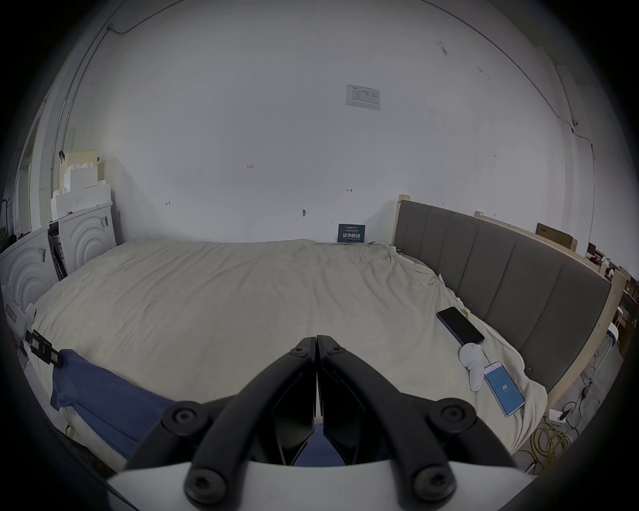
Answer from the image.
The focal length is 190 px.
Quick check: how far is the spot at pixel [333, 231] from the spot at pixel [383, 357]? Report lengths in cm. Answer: 91.6 centimeters
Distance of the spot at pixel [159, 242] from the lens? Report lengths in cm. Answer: 100.0 centimeters
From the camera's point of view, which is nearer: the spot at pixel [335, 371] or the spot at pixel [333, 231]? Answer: the spot at pixel [335, 371]
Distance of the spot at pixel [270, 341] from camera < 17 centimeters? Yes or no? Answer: no
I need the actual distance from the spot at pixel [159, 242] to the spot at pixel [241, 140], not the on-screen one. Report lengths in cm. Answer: 87.4 centimeters
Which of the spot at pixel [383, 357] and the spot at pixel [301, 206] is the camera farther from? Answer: the spot at pixel [301, 206]
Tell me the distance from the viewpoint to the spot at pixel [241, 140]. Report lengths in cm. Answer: 94.7 centimeters
